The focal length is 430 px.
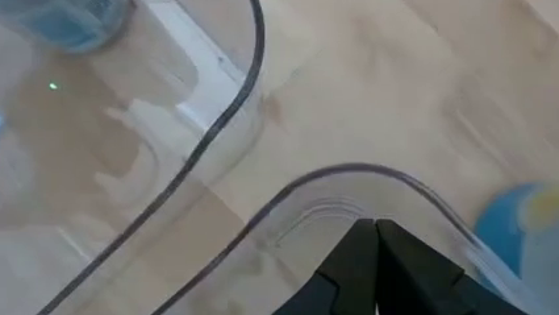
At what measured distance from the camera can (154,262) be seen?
0.22 meters

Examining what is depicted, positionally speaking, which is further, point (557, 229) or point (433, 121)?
point (433, 121)

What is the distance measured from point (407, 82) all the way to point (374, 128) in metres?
0.03

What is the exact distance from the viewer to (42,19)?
0.18m

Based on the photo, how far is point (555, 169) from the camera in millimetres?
205

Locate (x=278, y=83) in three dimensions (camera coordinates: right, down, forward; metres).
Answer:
(0.000, -0.038, 0.221)

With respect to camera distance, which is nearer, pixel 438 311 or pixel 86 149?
pixel 438 311

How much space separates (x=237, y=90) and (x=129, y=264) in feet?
0.33

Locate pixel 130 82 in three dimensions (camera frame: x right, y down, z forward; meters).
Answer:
(-0.074, -0.038, 0.227)

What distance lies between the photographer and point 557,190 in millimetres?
153

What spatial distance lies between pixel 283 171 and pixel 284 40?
6.8 centimetres

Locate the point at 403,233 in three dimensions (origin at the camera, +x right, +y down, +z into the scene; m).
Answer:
(0.028, 0.017, 0.092)

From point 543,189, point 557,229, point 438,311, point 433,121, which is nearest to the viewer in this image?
point 438,311

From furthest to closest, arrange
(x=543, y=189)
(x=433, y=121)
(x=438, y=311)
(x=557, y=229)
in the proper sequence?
(x=433, y=121) → (x=543, y=189) → (x=557, y=229) → (x=438, y=311)

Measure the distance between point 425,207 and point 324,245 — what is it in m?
0.06

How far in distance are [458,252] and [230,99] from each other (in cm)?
13.9

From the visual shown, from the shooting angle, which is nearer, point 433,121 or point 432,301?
point 432,301

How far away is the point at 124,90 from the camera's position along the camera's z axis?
0.23 m

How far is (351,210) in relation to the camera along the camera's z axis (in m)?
0.21

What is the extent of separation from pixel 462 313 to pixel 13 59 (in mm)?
247

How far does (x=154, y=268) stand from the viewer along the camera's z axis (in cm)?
21.8

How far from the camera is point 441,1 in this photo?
0.22 m

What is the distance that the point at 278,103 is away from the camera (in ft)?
0.72
